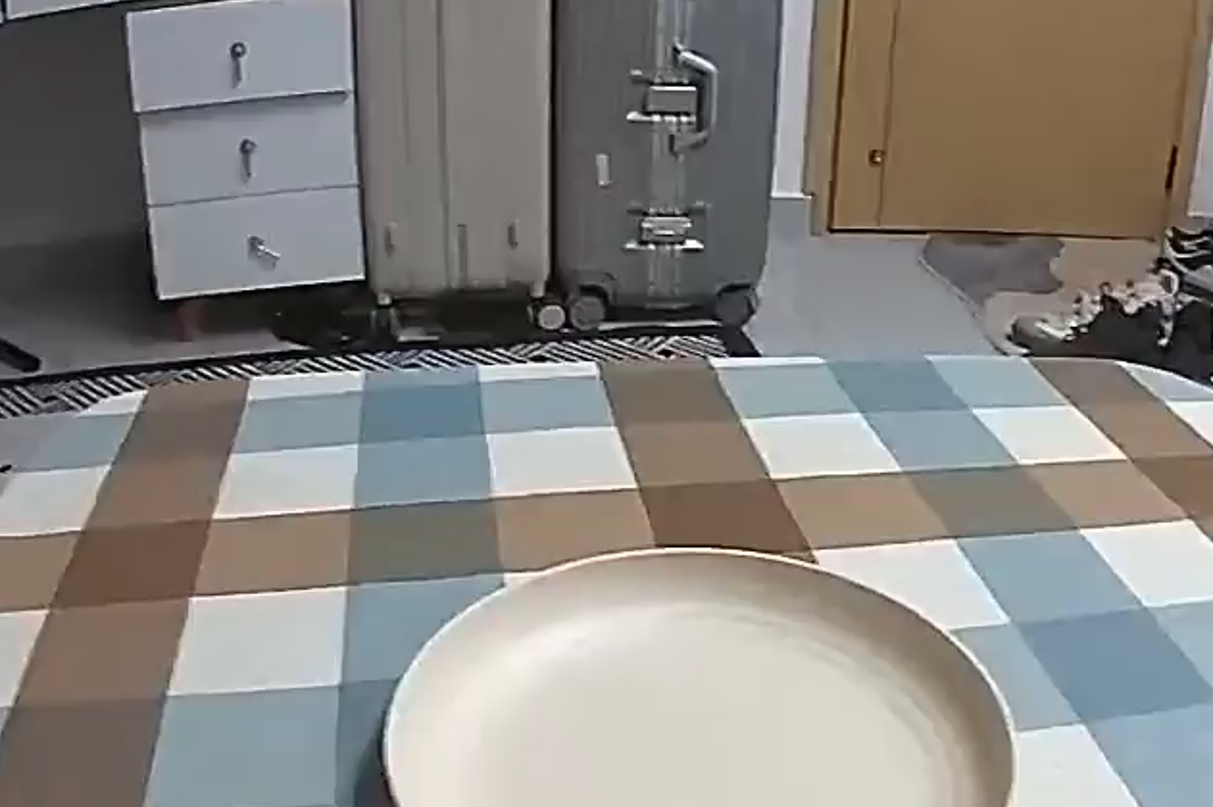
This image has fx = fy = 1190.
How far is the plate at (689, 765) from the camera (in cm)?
36.7
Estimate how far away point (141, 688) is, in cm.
40.3
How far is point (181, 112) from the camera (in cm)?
155.7
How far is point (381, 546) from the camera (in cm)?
49.1
